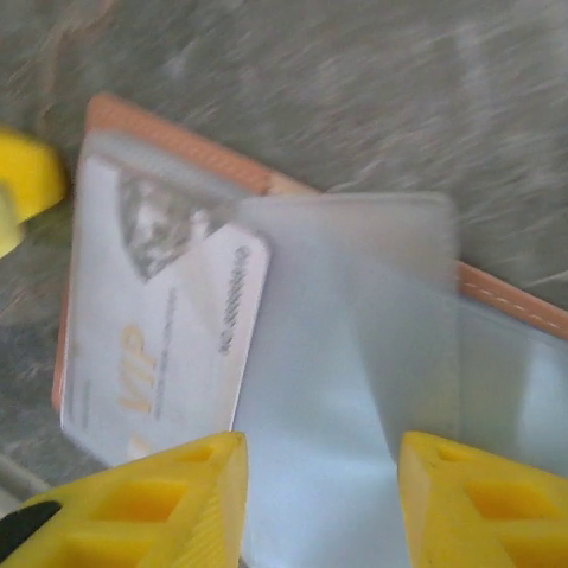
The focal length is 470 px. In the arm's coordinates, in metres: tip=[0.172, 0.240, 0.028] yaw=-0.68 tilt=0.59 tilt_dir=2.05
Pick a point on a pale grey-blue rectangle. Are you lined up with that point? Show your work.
Pale grey-blue rectangle: at (355, 307)
Where the gripper would land: (342, 437)
Error right in the picture ≈ 0.002 m
Error up in the picture ≈ 0.029 m
Picture right, in the arm's axes = (cos(yaw), sin(yaw)) = (cos(-0.68), sin(-0.68)) = (0.778, -0.629)
Picture up, in the arm's axes = (-sin(yaw), cos(yaw)) = (0.629, 0.778)
Move = error right × picture right + error up × picture up = 0.002 × (0.778, -0.629) + 0.029 × (0.629, 0.778) = (0.020, 0.021) m
New position = tip + move = (0.172, 0.240) + (0.020, 0.021) = (0.192, 0.261) m
Distance to move = √(0.020² + 0.021²) = 0.029 m
Lined up (within 0.02 m)? 0.029 ≥ 0.02, so no
